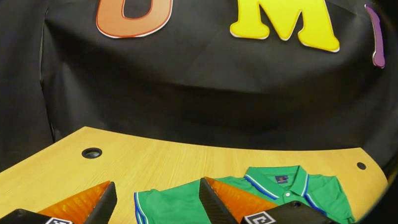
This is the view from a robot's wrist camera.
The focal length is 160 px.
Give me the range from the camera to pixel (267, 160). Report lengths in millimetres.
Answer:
~363 millimetres
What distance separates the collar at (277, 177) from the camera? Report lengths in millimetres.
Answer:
~291 millimetres
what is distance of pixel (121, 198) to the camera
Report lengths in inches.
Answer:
~8.1 inches
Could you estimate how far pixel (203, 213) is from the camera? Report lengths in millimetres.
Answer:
~205 millimetres
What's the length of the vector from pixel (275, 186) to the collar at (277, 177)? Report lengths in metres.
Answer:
~0.036 metres
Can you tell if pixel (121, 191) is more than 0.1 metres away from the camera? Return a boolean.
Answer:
True
